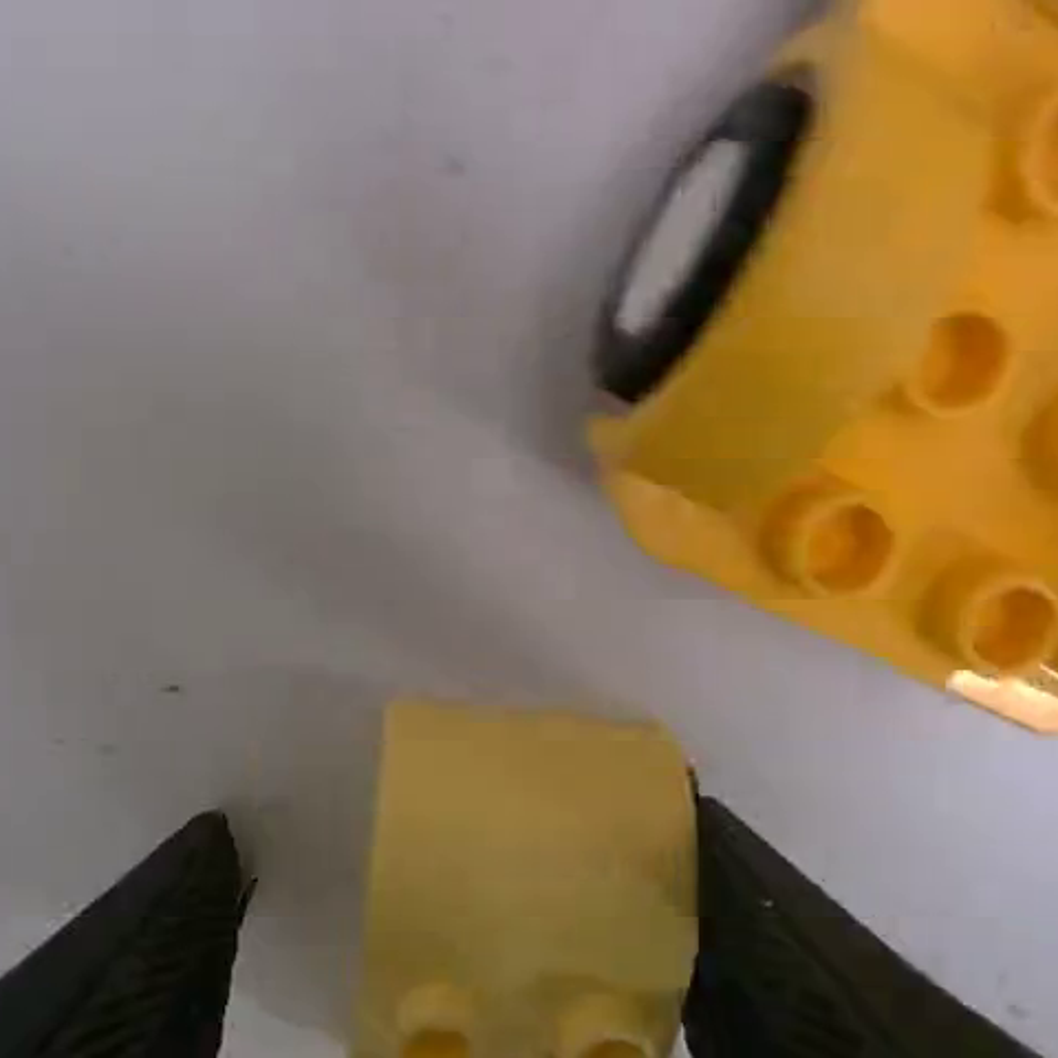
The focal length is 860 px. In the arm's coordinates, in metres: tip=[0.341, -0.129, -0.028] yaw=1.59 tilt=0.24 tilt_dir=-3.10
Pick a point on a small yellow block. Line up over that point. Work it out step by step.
Small yellow block: at (527, 862)
Where the gripper would land: (457, 849)
Gap right in the picture ≈ 0.007 m
Gap up in the picture ≈ 0.008 m
Picture right, in the arm's axes = (cos(yaw), sin(yaw)) = (cos(1.59), sin(1.59)) = (-0.019, 1.000)
Picture up, in the arm's axes = (-sin(yaw), cos(yaw)) = (-1.000, -0.019)
Move = gap right * picture right + gap up * picture up = 0.007 * (-0.019, 1.000) + 0.008 * (-1.000, -0.019) = (-0.008, 0.007) m
New position = tip + move = (0.341, -0.129) + (-0.008, 0.007) = (0.333, -0.122) m
Length of the move = sqrt((-0.008)^2 + 0.007^2) = 0.011 m
Lined up to begin with (within 0.02 m)? 0.011 < 0.02, so yes
